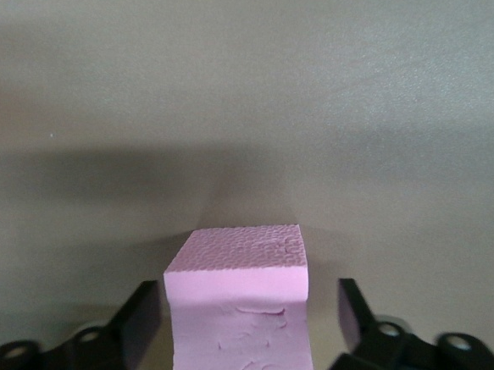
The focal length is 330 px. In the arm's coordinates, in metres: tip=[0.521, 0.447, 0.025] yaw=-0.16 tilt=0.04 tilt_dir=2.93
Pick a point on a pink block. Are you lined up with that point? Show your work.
Pink block: pixel (239, 303)
Spot straight below the gripper: (248, 287)
Error right in the image ≈ 0.000 m
Error up in the image ≈ 0.012 m (measured parallel to the ground, though from here the point appears below the landing spot)
Image right, in the arm's axes = (cos(yaw), sin(yaw)) = (cos(-0.16), sin(-0.16)) = (0.987, -0.159)
Image up, in the arm's axes = (-sin(yaw), cos(yaw)) = (0.159, 0.987)
Move = error right × image right + error up × image up = 0.000 × (0.987, -0.159) + 0.012 × (0.159, 0.987) = (0.002, 0.012) m
Goal = tip + move = (0.521, 0.447) + (0.002, 0.012) = (0.523, 0.459) m
Distance to move = √(0.002² + 0.012²) = 0.012 m
Lined up (within 0.02 m)? 0.012 < 0.02, so yes
